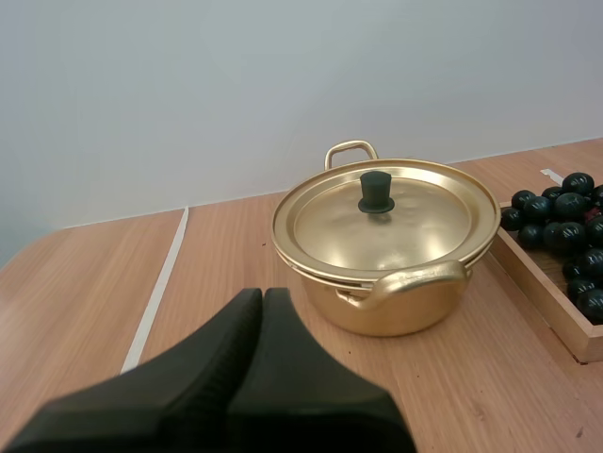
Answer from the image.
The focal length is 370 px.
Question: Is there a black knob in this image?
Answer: Yes.

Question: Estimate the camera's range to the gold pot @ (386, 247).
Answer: About 9.6 in.

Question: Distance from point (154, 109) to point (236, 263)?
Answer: About 8.3 in.

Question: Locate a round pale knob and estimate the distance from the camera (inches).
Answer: No round pale knob in this image.

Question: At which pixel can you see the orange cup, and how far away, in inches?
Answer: No orange cup in view.

